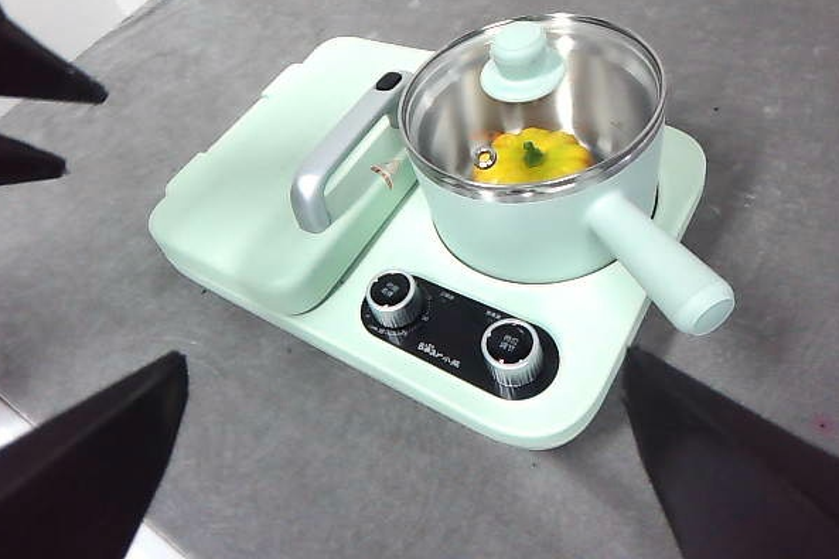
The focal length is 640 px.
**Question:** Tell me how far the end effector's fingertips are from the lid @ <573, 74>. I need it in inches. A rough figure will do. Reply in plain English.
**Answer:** 13 in, roughly.

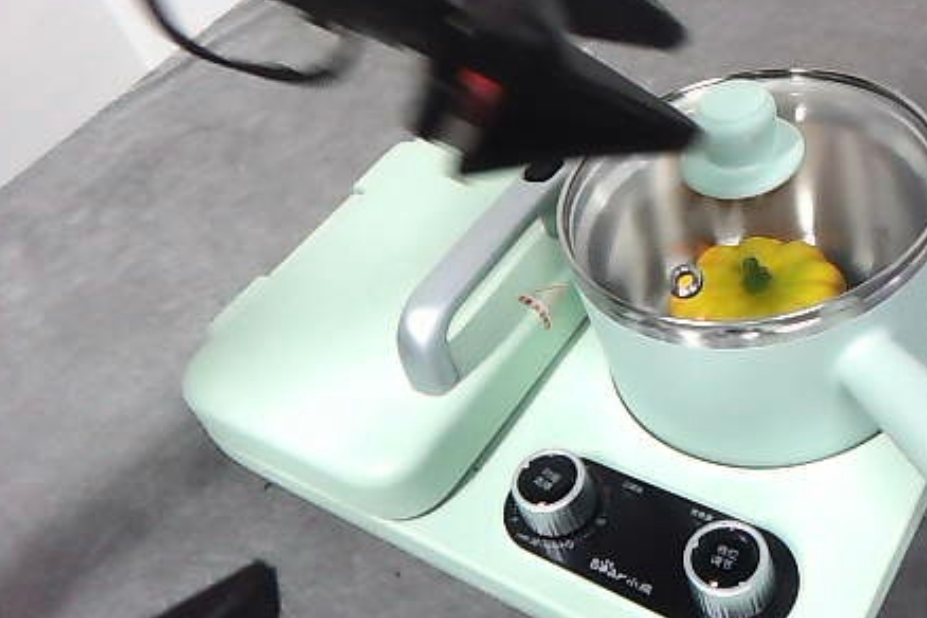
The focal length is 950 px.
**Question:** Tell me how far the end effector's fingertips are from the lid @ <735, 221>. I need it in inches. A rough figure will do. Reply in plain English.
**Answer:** 13 in, roughly.

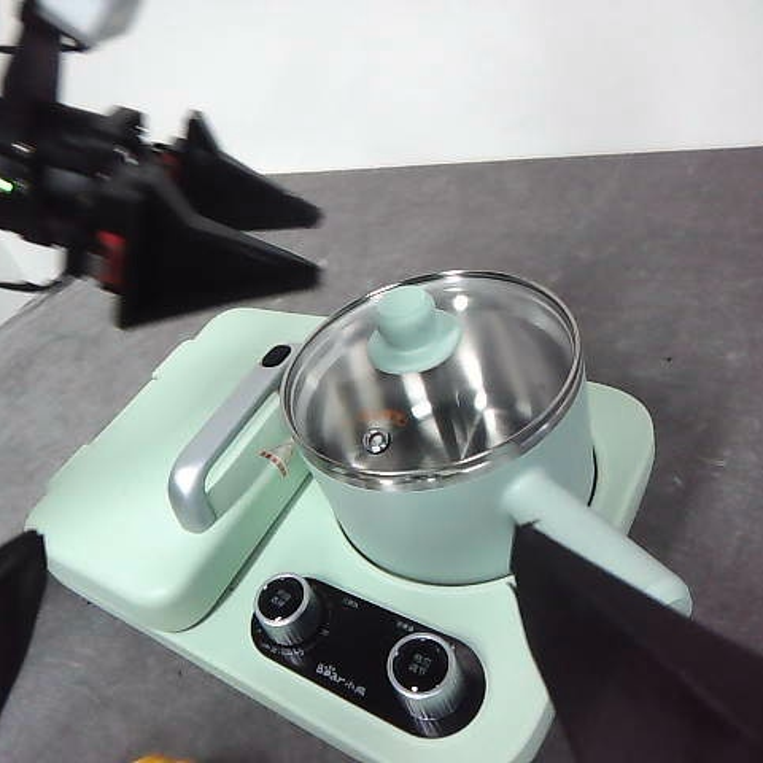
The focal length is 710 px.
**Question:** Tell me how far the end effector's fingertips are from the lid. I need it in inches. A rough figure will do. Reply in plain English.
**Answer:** 10 in, roughly.

